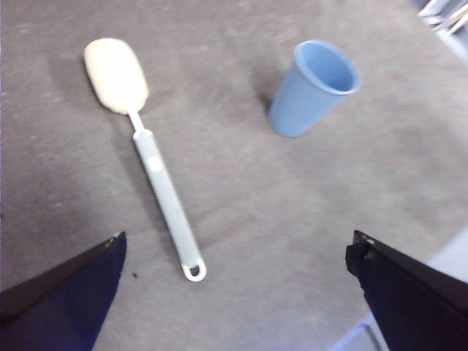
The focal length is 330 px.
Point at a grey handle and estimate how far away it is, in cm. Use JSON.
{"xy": [143, 138], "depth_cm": 35.1}
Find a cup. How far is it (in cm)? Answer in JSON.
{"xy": [325, 67], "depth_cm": 42.2}
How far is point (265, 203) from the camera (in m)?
0.39
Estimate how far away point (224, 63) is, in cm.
48.7
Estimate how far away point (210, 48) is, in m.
0.49
